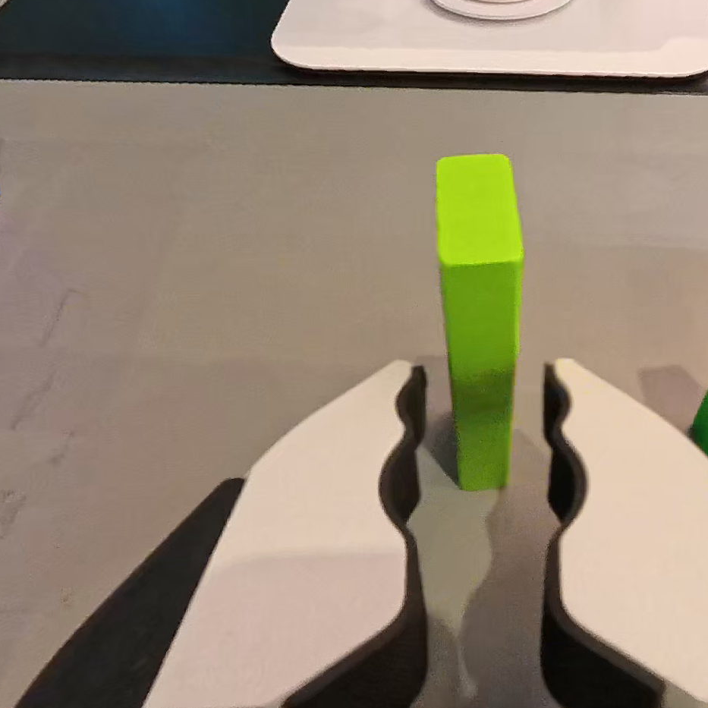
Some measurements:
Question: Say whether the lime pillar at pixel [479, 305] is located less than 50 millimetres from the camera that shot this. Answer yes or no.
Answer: no

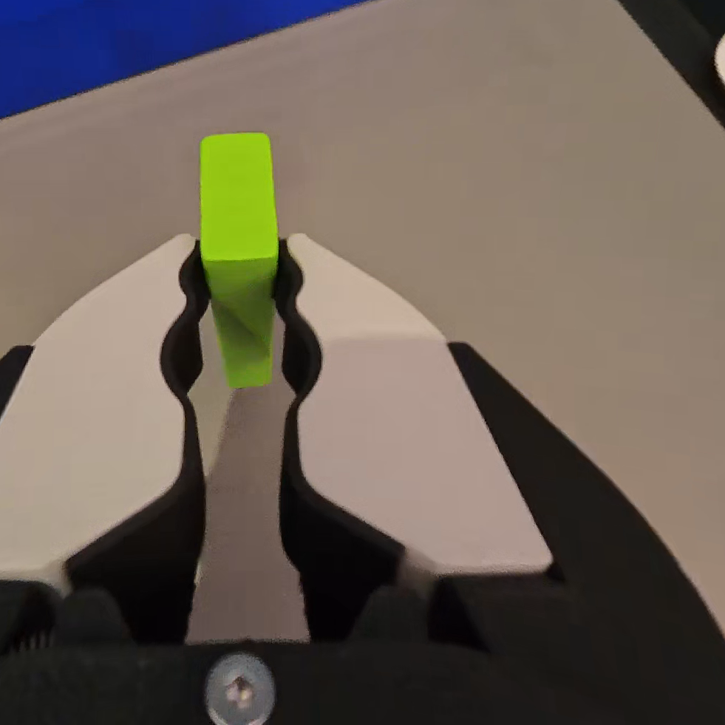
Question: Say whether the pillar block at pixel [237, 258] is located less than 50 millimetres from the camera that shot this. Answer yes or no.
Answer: no

